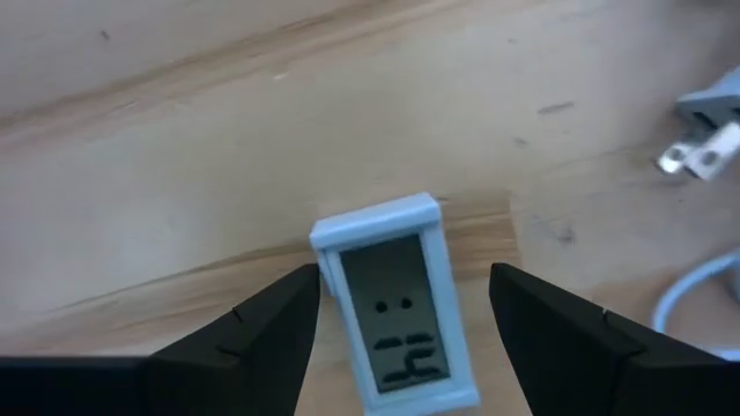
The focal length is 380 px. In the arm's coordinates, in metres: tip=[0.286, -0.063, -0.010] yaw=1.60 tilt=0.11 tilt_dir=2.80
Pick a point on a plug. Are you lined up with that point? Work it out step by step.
Plug: pixel (694, 138)
Spot straight below the gripper: (408, 276)
Gap right in the picture ≈ 0.076 m
Gap up in the picture ≈ 0.039 m
Picture right, in the arm's axes = (cos(yaw), sin(yaw)) = (cos(1.60), sin(1.60)) = (-0.029, 1.000)
Picture up, in the arm's axes = (-sin(yaw), cos(yaw)) = (-1.000, -0.029)
Move = gap right · picture right + gap up · picture up = 0.076 · (-0.029, 1.000) + 0.039 · (-1.000, -0.029) = (-0.041, 0.075) m
Goal = tip + move = (0.286, -0.063) + (-0.041, 0.075) = (0.245, 0.012) m
Length of the move = √((-0.041)² + 0.075²) = 0.085 m
Lined up (within 0.02 m)? 0.085 ≥ 0.02, so no
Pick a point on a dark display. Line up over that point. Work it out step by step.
Dark display: pixel (393, 306)
Spot straight below the gripper: (408, 276)
Gap right in the picture ≈ -0.005 m
Gap up in the picture ≈ -0.007 m
Picture right, in the arm's axes = (cos(yaw), sin(yaw)) = (cos(1.60), sin(1.60)) = (-0.029, 1.000)
Picture up, in the arm's axes = (-sin(yaw), cos(yaw)) = (-1.000, -0.029)
Move = gap right · picture right + gap up · picture up = -0.005 · (-0.029, 1.000) + (-0.007) · (-1.000, -0.029) = (0.007, -0.005) m
Goal = tip + move = (0.286, -0.063) + (0.007, -0.005) = (0.293, -0.068) m
Length of the move = √(0.007² + (-0.005)²) = 0.009 m
Lined up before moving (within 0.02 m)? 0.009 < 0.02, so yes
